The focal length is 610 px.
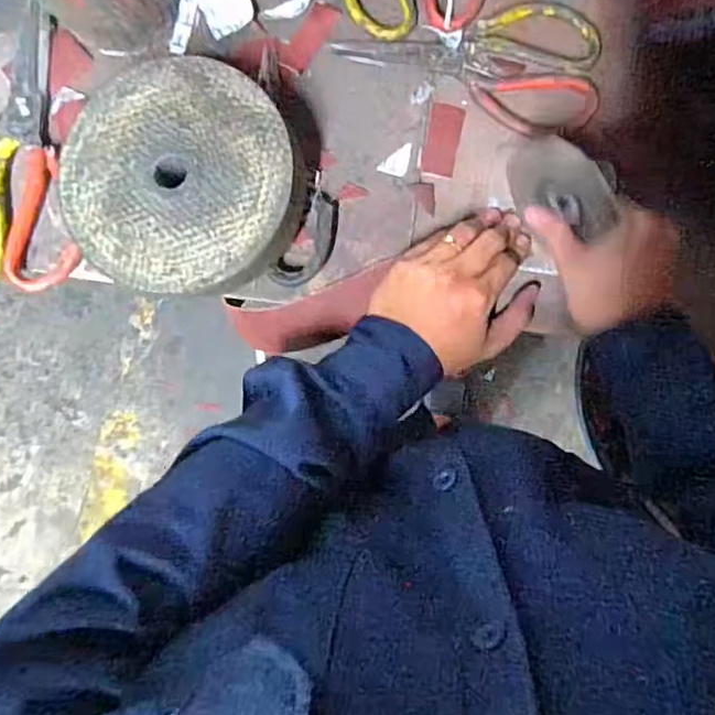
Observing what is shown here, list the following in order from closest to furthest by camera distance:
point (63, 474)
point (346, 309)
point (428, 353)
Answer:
point (428, 353) → point (346, 309) → point (63, 474)

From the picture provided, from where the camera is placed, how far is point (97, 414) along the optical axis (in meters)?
1.466

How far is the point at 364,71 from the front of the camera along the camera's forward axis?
0.465 m

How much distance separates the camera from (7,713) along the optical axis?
26.7cm

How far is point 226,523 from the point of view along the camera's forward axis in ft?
1.161

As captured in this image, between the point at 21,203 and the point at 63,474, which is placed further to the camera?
the point at 63,474

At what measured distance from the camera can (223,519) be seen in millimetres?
355

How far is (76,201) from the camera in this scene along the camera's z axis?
1.462ft

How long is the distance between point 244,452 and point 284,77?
28.9 cm

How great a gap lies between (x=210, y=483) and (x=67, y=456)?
48.54 inches

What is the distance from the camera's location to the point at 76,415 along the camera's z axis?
146.5cm

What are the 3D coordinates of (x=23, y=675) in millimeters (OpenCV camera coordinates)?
(-133, 126, 281)

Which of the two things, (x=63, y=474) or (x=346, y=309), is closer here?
(x=346, y=309)

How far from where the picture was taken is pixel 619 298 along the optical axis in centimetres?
39.3

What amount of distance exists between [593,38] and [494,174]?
13.6 centimetres

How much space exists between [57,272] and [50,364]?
108.3 centimetres

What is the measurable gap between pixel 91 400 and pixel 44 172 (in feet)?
3.499

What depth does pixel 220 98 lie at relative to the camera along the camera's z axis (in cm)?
42.4

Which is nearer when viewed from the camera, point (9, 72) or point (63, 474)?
point (9, 72)

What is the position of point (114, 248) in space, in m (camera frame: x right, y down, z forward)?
(-0.167, -0.078, 0.440)

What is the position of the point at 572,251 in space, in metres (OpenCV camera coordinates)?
(0.151, -0.074, 0.411)

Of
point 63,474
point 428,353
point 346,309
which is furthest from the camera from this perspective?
point 63,474

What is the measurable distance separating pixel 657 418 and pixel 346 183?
0.283m
